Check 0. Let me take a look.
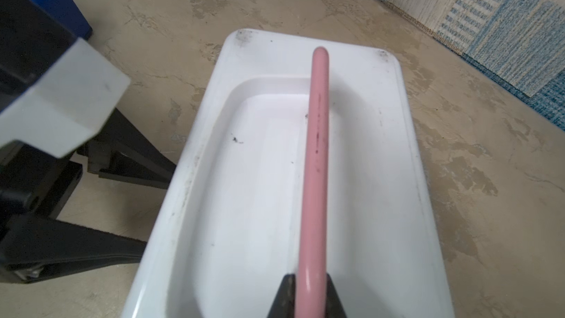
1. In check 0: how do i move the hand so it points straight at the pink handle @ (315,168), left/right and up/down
Right 0.4 cm and up 4.6 cm.
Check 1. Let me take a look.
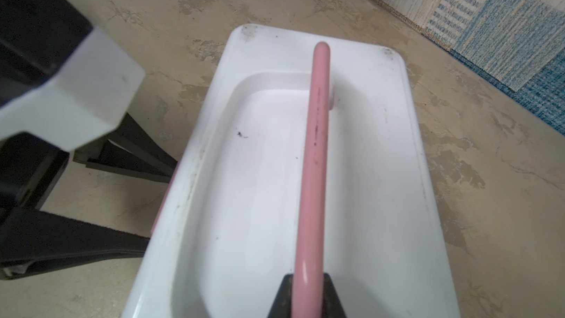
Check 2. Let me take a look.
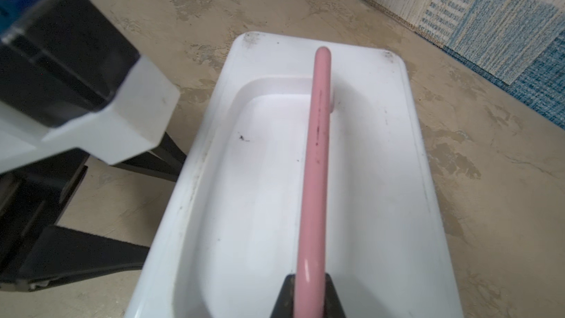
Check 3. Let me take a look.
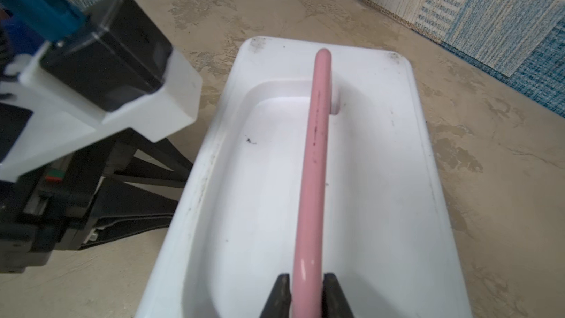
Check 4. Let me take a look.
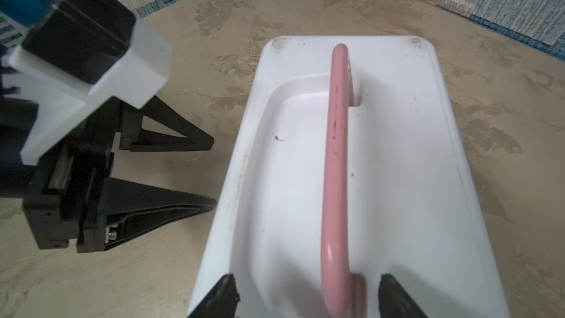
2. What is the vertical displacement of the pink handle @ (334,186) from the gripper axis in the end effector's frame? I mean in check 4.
Up 4.0 cm.
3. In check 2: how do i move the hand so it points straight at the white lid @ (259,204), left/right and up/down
Left 2.4 cm and up 1.1 cm.
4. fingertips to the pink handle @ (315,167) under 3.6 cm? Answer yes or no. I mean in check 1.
No.
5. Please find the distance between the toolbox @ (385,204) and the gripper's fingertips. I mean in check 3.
About 5.5 cm.
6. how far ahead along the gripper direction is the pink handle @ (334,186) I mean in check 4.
About 1.1 cm.
